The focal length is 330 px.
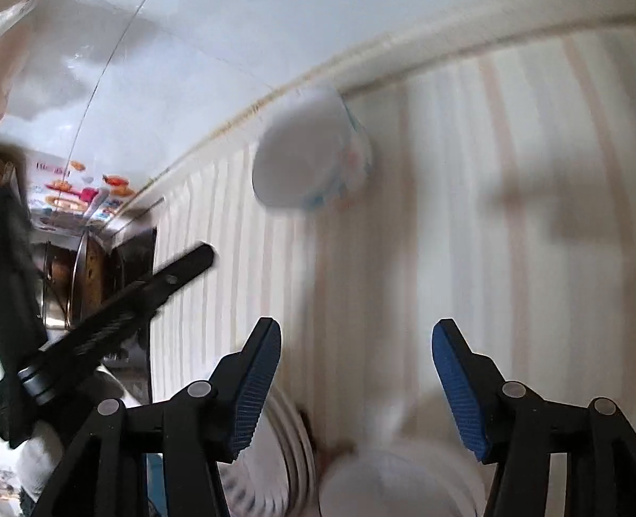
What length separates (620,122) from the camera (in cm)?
13.8

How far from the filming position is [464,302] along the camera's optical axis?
0.213 m

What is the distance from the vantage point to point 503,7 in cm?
16.8

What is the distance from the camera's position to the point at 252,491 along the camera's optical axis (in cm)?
29.5

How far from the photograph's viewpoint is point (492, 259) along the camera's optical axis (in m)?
0.203

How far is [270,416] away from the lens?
27.1 centimetres

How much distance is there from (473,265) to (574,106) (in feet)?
0.479

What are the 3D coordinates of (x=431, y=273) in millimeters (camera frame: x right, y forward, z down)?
(84, 233, 12)

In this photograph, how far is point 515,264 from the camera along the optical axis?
191 mm

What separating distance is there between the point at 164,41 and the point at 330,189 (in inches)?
8.69

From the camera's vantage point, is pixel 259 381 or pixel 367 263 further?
pixel 367 263

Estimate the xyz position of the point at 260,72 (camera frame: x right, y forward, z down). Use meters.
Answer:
(-0.064, 0.298, -0.191)

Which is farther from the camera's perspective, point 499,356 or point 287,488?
point 287,488

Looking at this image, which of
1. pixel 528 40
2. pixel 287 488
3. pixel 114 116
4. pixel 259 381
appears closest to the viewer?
pixel 259 381

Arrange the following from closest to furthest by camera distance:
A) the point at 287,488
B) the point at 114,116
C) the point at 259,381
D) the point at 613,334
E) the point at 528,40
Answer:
the point at 259,381 < the point at 613,334 < the point at 528,40 < the point at 287,488 < the point at 114,116

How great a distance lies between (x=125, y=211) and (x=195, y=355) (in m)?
0.495

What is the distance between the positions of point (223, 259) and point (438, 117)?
314mm

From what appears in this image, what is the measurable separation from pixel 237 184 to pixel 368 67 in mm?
236

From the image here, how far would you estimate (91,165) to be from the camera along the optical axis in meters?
0.490

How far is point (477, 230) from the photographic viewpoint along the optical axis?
212mm

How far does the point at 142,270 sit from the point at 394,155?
616 millimetres

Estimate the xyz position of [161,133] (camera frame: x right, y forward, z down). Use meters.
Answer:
(-0.231, 0.410, -0.175)

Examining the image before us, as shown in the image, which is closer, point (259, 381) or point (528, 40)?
point (259, 381)
